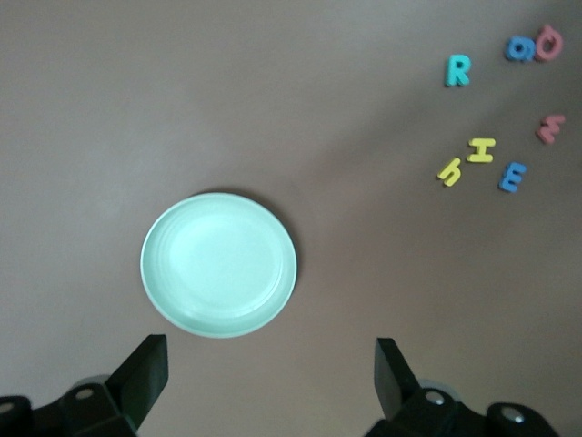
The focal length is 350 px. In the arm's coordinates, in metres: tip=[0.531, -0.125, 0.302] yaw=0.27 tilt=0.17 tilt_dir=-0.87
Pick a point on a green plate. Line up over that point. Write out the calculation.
Green plate: at (219, 259)
Going straight down, the gripper lands at: (269, 217)
Gap right in the image ≈ -0.069 m
Gap up in the image ≈ -0.061 m
Image right, in the arm's axes = (cos(yaw), sin(yaw)) = (cos(0.27), sin(0.27)) = (0.964, 0.267)
Image up, in the arm's axes = (-sin(yaw), cos(yaw)) = (-0.267, 0.964)
Move = gap right × image right + gap up × image up = -0.069 × (0.964, 0.267) + (-0.061) × (-0.267, 0.964) = (-0.050, -0.077) m
New position = tip + move = (0.531, -0.125) + (-0.050, -0.077) = (0.481, -0.202) m
Distance to move = √((-0.050)² + (-0.077)²) = 0.092 m
Lined up before moving (within 0.02 m)? 0.092 ≥ 0.02, so no
